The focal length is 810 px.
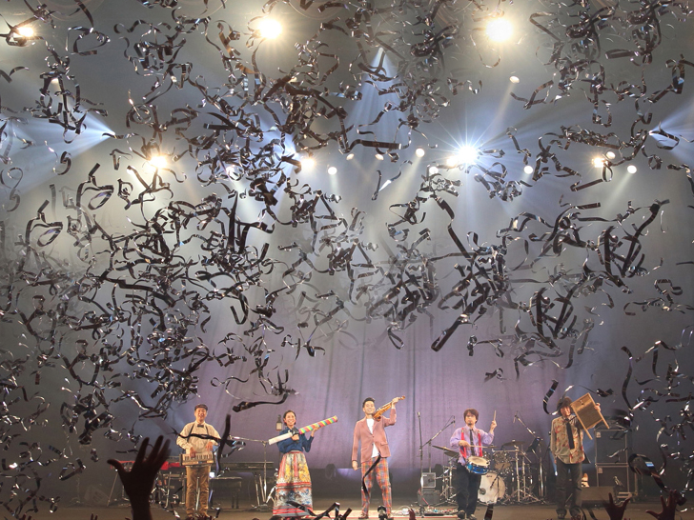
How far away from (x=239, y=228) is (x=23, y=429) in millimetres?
5049

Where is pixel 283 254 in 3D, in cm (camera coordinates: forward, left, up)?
(1600, 122, 12)

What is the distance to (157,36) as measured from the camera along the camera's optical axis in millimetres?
9981

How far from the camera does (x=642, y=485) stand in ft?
43.0

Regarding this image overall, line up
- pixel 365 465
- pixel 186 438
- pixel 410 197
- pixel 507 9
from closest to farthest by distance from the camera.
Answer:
pixel 507 9
pixel 186 438
pixel 365 465
pixel 410 197

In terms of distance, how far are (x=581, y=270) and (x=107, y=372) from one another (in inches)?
333

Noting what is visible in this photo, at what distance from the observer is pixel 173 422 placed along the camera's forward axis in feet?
50.1

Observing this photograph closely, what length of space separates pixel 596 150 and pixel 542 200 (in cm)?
149

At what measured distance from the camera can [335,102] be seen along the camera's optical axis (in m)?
12.1

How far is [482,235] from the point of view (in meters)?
15.9

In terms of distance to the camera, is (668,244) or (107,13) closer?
(107,13)

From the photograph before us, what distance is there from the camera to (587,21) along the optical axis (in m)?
6.92

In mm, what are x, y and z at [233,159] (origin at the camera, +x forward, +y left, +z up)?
(7197, 1000, 895)

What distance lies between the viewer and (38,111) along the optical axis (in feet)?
39.1

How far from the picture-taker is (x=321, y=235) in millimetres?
15308

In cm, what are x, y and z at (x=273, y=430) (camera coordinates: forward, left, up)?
(1592, 139, -325)

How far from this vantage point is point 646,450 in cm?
1388

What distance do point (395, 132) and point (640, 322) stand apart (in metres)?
5.84

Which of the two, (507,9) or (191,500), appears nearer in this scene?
(507,9)

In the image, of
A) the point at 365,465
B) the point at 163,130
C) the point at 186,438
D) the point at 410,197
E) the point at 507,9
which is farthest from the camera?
the point at 410,197

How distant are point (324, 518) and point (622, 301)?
6904 millimetres

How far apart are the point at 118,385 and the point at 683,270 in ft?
36.3

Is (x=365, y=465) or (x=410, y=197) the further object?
(x=410, y=197)
